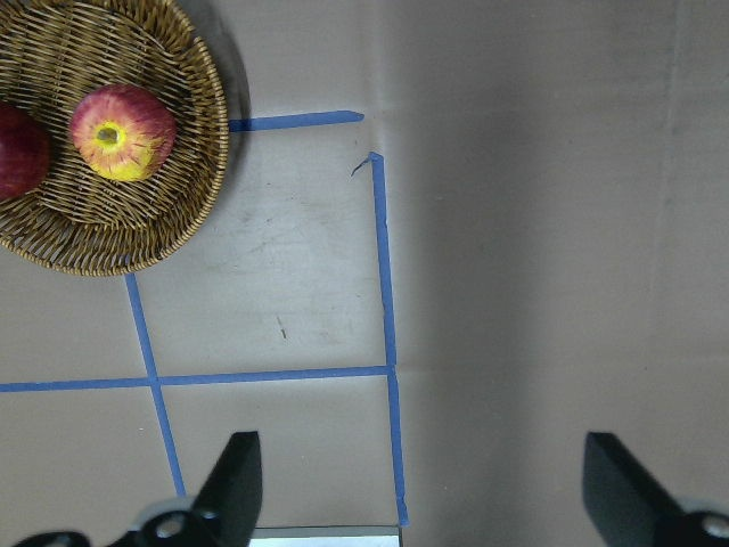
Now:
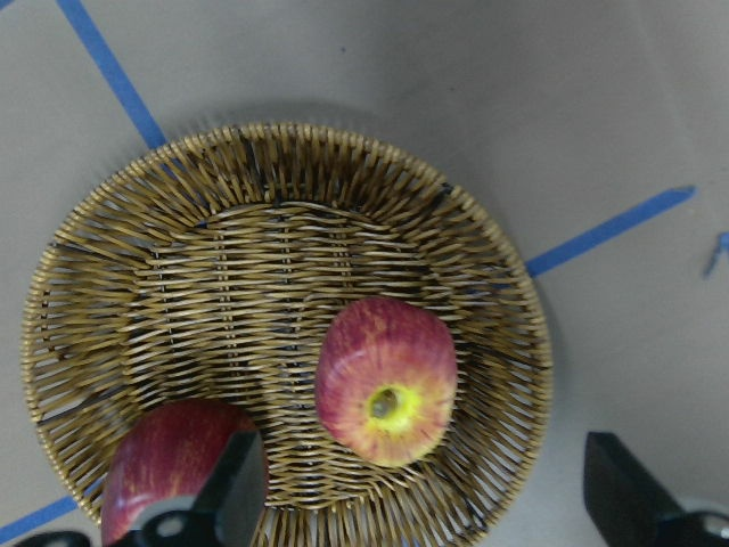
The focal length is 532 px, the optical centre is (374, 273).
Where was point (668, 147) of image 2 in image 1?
[351, 81]
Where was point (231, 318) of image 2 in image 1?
[61, 72]
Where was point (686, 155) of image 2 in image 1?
[360, 91]
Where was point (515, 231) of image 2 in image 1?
[249, 95]
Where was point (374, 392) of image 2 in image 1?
[102, 123]
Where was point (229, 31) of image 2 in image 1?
out of view
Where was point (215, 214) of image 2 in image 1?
[72, 2]
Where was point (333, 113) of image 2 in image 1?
out of view
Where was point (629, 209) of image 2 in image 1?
[319, 110]
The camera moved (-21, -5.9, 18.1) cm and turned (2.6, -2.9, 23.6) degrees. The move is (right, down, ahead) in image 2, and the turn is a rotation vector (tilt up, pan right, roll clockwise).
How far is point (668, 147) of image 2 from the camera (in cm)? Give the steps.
Match in image 1: (351, 81)
Lens distortion: small
Without the rotation = (351, 81) rotated by (-2.6, 2.9, -23.6) degrees = (309, 127)
Shift in x = 309 − 668 = -359 px
Pixels from centre = 309 − 374 = -65 px
Depth = (focal length × move right − pixels from centre × move ahead) ÷ shift = (532 × (-21) − (-65) × 18.1) ÷ (-359) = (-11172 − (-1176.5)) ÷ (-359) = -9995.5 ÷ (-359) = 27.8 cm
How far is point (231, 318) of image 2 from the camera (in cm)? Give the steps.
Match in image 1: (61, 72)
Lens distortion: small
Without the rotation = (61, 72) rotated by (-2.6, 2.9, -23.6) degrees = (52, 234)
Shift in x = 52 − 231 = -179 px
Pixels from centre = 52 − 374 = -322 px
Depth = (focal length × move right − pixels from centre × move ahead) ÷ shift = (532 × (-21) − (-322) × 18.1) ÷ (-179) = (-11172 − (-5828.2)) ÷ (-179) = -5343.8 ÷ (-179) = 29.9 cm
